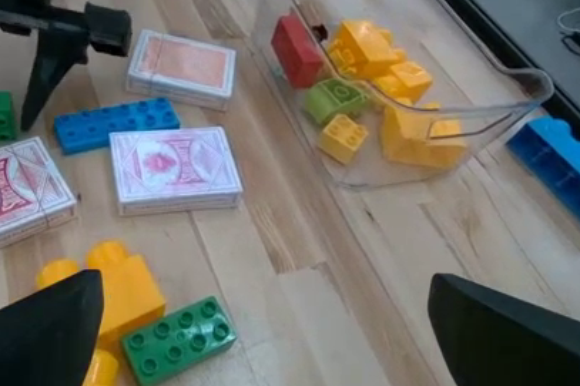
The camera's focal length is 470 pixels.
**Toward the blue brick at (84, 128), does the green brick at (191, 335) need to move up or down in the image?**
Up.

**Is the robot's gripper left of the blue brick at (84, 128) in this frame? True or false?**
False.

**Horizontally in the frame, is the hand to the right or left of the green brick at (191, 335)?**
Right.

